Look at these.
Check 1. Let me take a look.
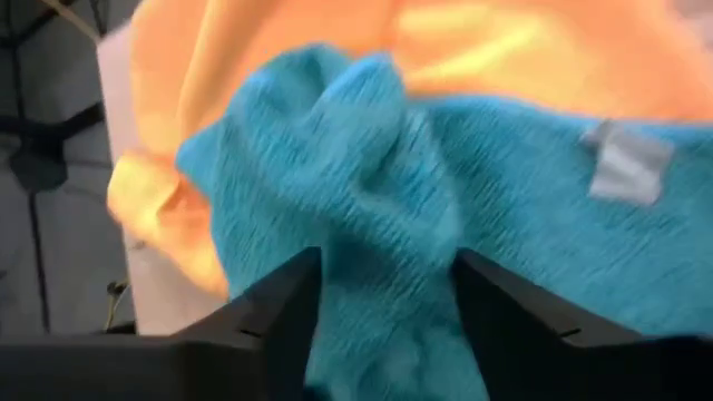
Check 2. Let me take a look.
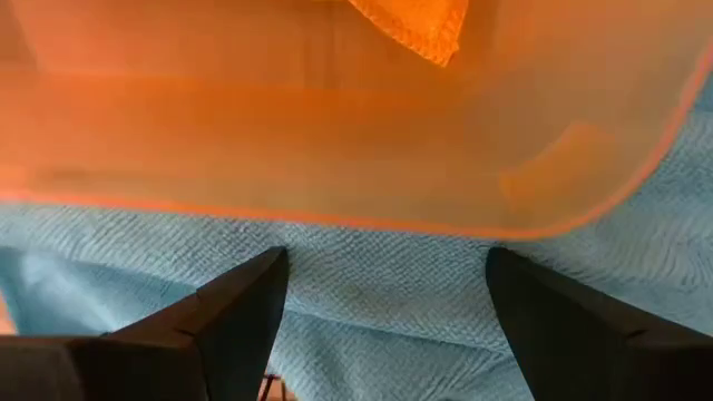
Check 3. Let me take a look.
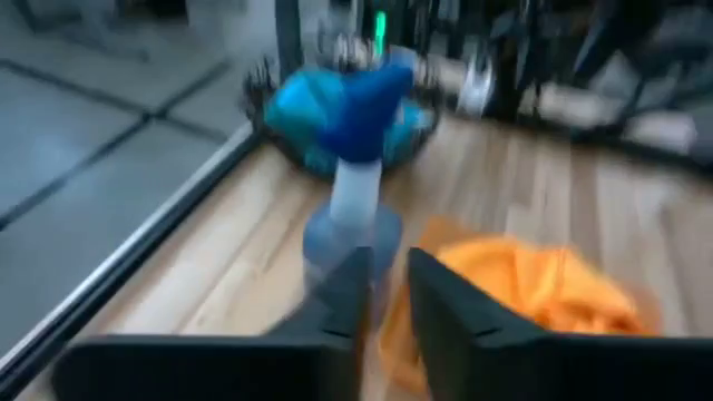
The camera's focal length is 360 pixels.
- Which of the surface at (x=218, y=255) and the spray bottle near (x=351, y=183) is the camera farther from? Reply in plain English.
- My answer is the surface at (x=218, y=255).
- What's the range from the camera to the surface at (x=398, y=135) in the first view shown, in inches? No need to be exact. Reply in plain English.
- That's 5 in.
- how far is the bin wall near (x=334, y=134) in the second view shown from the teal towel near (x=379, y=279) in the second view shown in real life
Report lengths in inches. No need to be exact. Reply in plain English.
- My estimate is 2 in.
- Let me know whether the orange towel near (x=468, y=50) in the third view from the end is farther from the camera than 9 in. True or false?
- False.
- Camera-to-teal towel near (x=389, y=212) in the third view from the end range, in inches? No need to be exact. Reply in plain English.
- Roughly 4 in from the viewpoint.
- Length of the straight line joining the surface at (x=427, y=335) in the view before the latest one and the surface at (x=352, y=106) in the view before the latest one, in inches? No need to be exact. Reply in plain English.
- Around 3 in, point to point.
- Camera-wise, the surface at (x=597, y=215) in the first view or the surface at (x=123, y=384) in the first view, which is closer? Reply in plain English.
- The surface at (x=123, y=384) in the first view is in front.
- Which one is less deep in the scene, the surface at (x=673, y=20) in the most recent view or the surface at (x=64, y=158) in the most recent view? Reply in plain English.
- The surface at (x=673, y=20) in the most recent view is closest.
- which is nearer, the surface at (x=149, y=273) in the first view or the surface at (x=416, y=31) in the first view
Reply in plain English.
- The surface at (x=416, y=31) in the first view sits closer.
